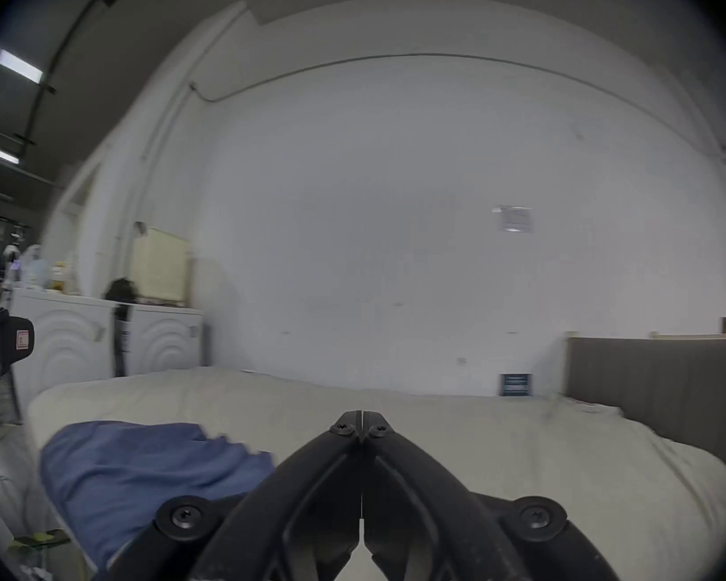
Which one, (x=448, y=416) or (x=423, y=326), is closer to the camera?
(x=448, y=416)

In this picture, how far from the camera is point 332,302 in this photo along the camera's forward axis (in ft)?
4.52

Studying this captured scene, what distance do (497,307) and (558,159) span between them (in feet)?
3.79

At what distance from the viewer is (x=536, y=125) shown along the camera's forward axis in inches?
50.50

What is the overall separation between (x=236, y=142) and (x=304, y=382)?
2.02m

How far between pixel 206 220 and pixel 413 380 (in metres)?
1.87

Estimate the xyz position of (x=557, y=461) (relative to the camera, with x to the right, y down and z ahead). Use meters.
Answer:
(0.472, 0.403, 0.391)

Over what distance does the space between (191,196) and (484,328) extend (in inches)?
96.37

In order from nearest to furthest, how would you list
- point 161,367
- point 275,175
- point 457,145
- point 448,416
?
point 448,416 < point 161,367 < point 457,145 < point 275,175

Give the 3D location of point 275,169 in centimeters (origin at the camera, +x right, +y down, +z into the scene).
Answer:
(-62.6, -88.0, 162.1)

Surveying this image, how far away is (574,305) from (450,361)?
0.80 meters

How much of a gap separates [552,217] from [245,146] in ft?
7.50

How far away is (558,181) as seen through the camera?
1202mm

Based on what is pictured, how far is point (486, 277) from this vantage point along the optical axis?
4.012 ft

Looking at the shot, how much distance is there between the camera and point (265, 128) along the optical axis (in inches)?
68.24

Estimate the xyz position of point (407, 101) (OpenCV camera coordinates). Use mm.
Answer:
(323, -1384, 1502)

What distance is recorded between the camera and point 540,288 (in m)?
1.15

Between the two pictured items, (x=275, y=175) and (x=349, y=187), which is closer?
(x=349, y=187)

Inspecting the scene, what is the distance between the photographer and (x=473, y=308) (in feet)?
3.98

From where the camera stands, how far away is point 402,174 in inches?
55.51

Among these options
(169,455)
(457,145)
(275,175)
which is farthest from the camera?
(275,175)

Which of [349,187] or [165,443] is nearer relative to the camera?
[165,443]

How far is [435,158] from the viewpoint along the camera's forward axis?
1.39 m
